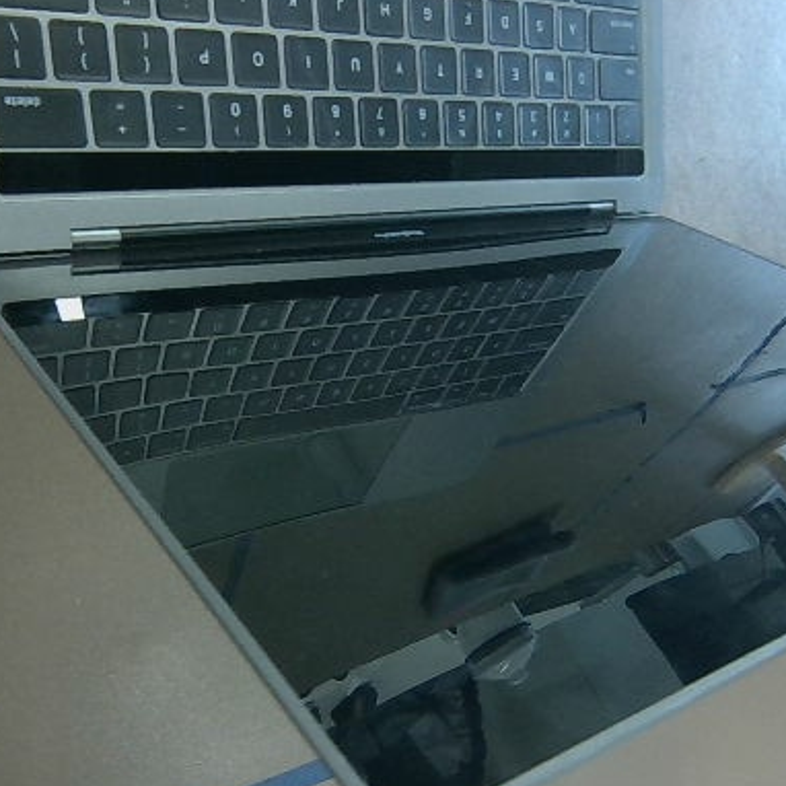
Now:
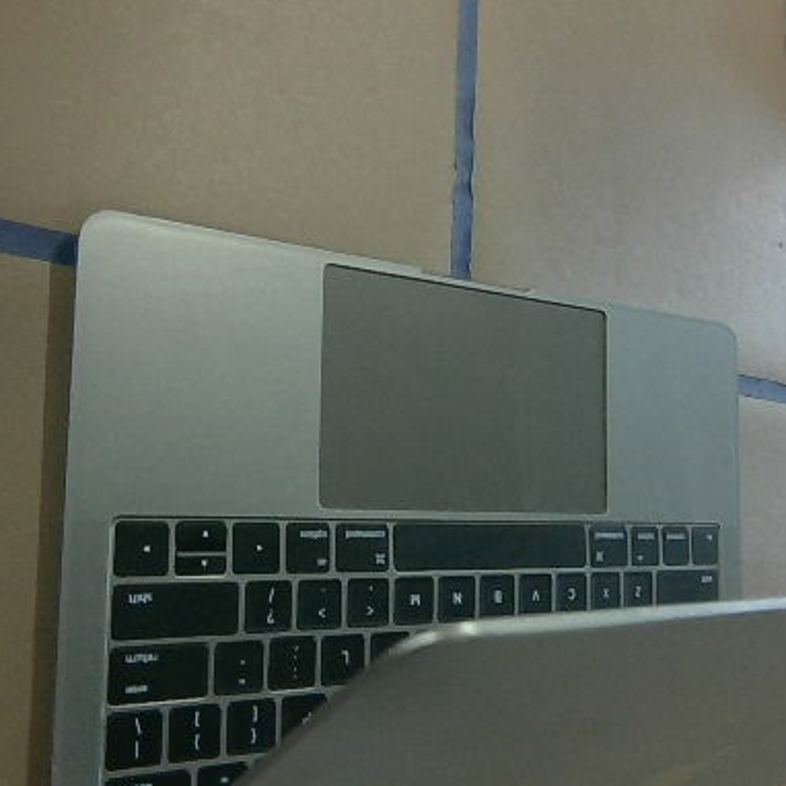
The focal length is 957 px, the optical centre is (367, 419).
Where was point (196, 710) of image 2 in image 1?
[79, 26]
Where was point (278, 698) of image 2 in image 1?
[171, 28]
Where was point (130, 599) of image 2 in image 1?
out of view
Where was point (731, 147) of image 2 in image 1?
out of view
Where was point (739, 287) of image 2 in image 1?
out of view
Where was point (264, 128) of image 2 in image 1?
out of view
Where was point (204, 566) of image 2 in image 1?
out of view
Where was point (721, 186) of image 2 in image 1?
out of view
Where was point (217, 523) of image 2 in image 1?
out of view
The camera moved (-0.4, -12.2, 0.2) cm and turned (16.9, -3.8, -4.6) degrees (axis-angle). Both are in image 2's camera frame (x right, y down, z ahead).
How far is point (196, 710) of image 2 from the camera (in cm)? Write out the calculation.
In image 1: (79, 26)
Lens distortion: small
With the camera's turn undone = (79, 26) rotated by (-16.9, 3.8, 4.6) degrees = (184, 315)
Disparity in y = 315 - 710 = -395 px
Pixels from centre = 315 - 419 = -104 px
Depth = (focal length × move down - pixels from centre × move ahead) / disparity = (957 × (-12.2) - (-104) × 0.2) / (-395) = (-11675.4 - (-20.8)) / (-395) = -11654.6 / (-395) = 29.5 cm
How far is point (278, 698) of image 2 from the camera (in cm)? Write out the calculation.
In image 1: (171, 28)
Lens distortion: small
With the camera's turn undone = (171, 28) rotated by (-16.9, 3.8, 4.6) degrees = (267, 321)
Disparity in y = 321 - 698 = -377 px
Pixels from centre = 321 - 419 = -98 px
Depth = (focal length × move down - pixels from centre × move ahead) / disparity = (957 × (-12.2) - (-98) × 0.2) / (-377) = (-11675.4 - (-19.6)) / (-377) = -11655.8 / (-377) = 30.9 cm
